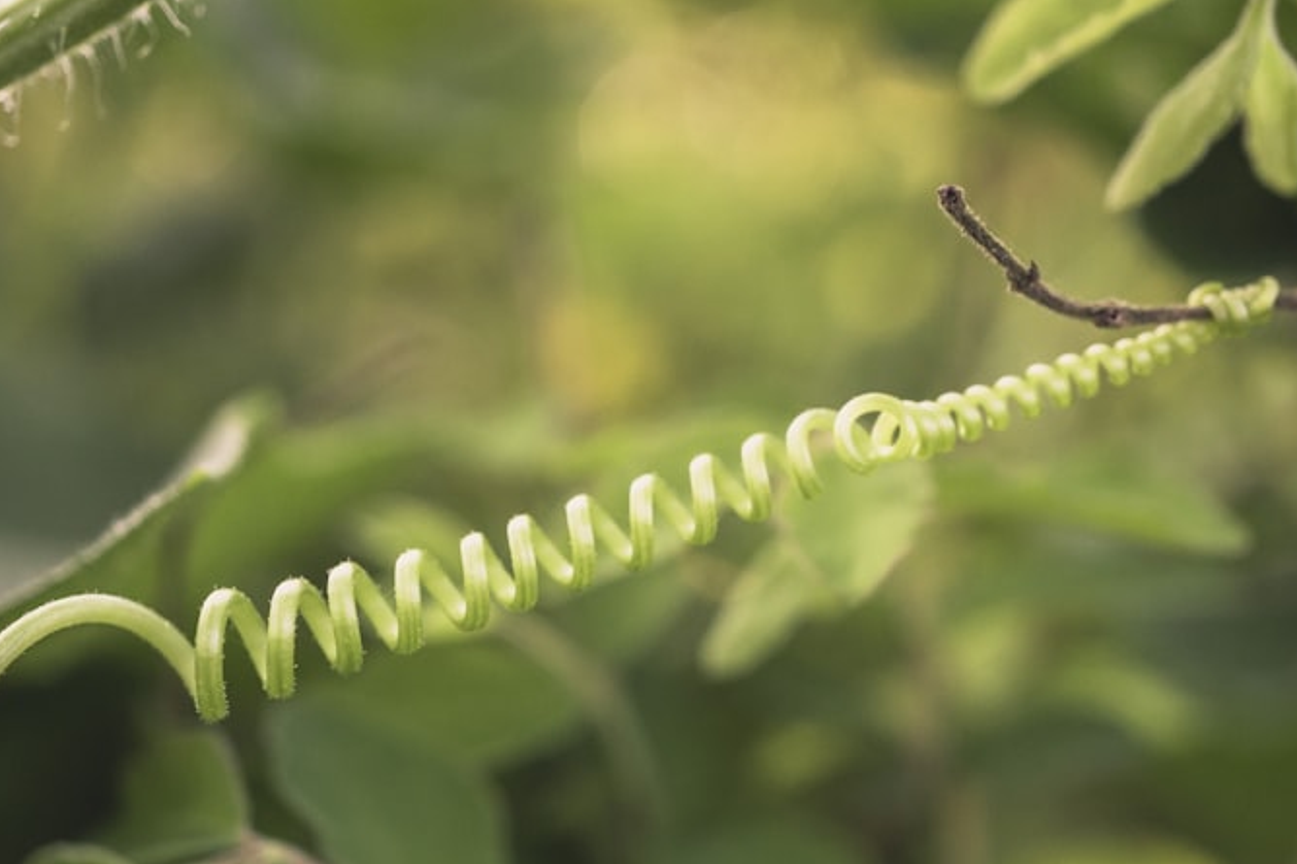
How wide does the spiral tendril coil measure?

0.006 m.

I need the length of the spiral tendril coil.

0.087 m.

